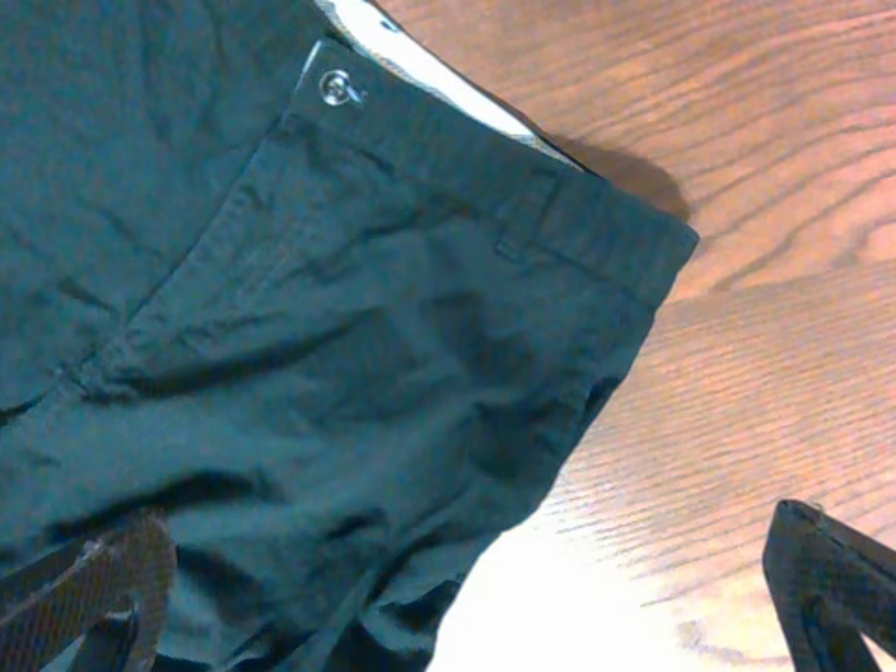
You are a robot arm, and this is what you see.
how much further forward from fingertips to the dark shorts seen at x=264, y=308

217 mm.

Tell me which way, left or right, the TCP should go for the dark shorts seen at x=264, y=308.

Left.

